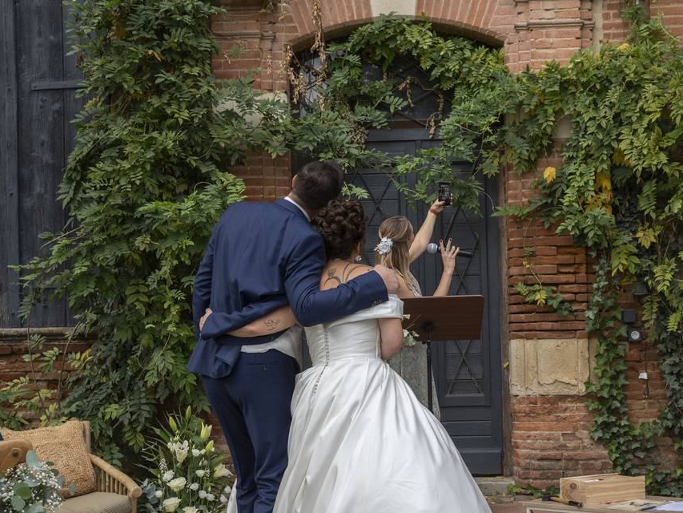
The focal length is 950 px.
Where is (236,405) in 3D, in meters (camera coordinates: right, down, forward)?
(-0.49, 0.69, 4.43)

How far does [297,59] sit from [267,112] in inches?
27.8

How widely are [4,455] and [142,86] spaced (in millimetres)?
4384

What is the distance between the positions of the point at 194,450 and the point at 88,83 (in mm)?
2954

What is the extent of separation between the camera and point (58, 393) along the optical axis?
24.0 ft

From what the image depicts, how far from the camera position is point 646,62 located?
689 centimetres

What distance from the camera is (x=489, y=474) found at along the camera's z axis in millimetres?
7471

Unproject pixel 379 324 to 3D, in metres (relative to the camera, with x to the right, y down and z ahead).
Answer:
(0.17, 0.31, 4.39)

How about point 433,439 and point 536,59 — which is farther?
point 536,59

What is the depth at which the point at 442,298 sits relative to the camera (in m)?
5.20

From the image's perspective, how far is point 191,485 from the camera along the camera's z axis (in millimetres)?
6207

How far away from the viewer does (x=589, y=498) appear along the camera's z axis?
219 inches

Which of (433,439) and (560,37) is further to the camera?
(560,37)

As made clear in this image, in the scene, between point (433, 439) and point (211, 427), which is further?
point (211, 427)

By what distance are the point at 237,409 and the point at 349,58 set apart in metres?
3.78

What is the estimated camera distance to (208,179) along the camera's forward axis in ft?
23.8

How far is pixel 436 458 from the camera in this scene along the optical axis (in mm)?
4029

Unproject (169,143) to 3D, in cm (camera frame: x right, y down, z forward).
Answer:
(-126, -83, 698)

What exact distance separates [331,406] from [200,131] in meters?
3.54

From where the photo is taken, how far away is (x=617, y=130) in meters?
6.97

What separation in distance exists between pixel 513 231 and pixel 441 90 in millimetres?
1299
